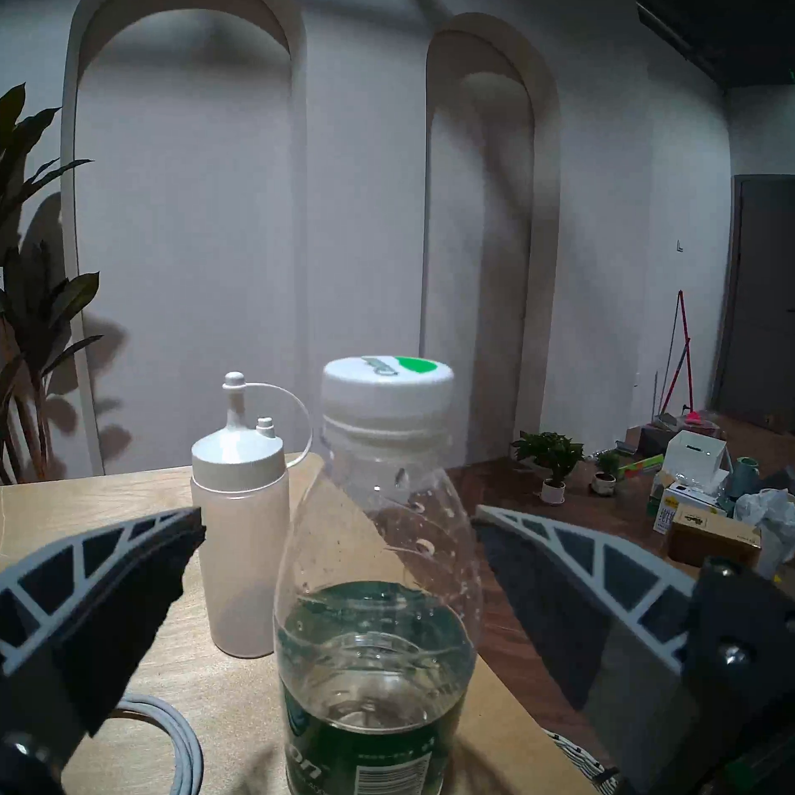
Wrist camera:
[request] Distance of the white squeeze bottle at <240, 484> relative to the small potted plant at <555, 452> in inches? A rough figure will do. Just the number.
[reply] 78
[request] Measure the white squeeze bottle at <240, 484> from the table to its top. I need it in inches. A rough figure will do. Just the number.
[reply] 5
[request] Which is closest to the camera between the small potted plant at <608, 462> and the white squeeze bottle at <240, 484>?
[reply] white squeeze bottle
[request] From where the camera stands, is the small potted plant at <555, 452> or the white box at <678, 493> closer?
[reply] white box
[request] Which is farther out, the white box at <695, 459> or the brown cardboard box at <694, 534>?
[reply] white box
